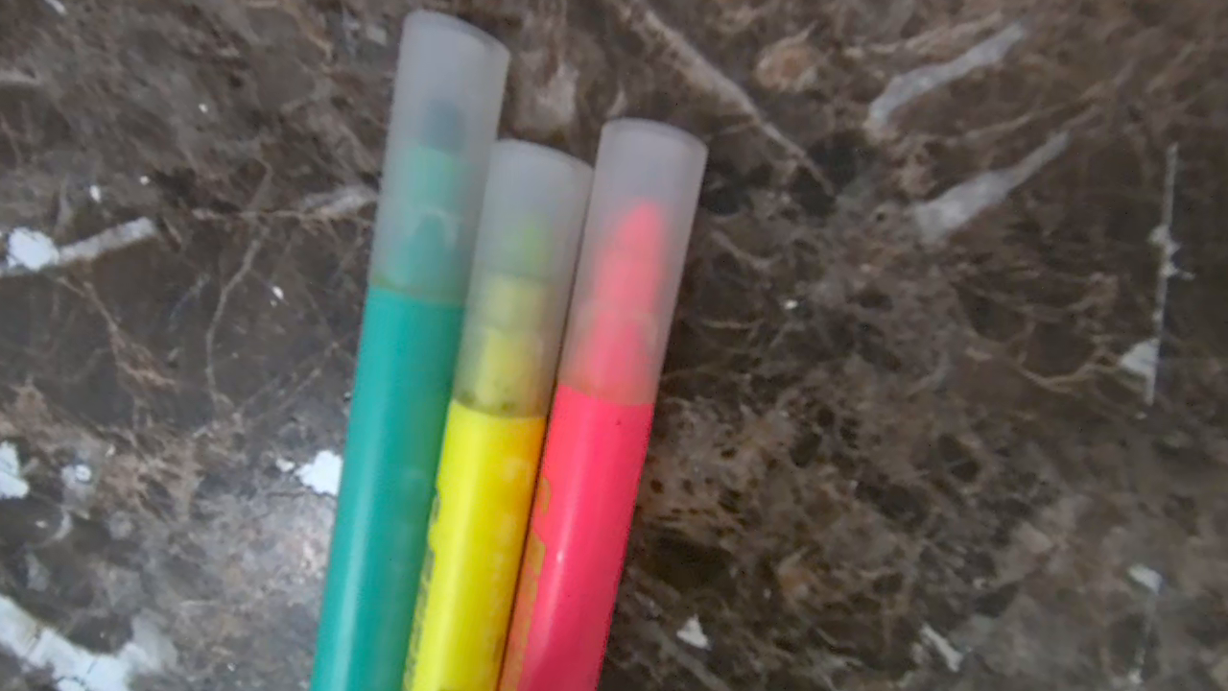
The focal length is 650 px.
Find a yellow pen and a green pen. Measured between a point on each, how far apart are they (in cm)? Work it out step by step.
Yellow pen: at (536, 192), depth ~ 9.0 cm
Green pen: at (453, 64), depth ~ 9.1 cm
Gap in the image plane ~ 2.1 cm
Depth gap = 9.1 - 9.0 = 0.1 cm
Distance = sqrt(gap in the image plane**2 + depth gap**2) = sqrt(2.1**2 + 0.1**2) = 2.1 cm
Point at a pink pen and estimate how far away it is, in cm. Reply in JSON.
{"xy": [651, 160], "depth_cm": 8.9}
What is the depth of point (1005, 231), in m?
0.095
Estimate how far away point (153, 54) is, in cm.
10.5
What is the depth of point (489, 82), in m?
0.094
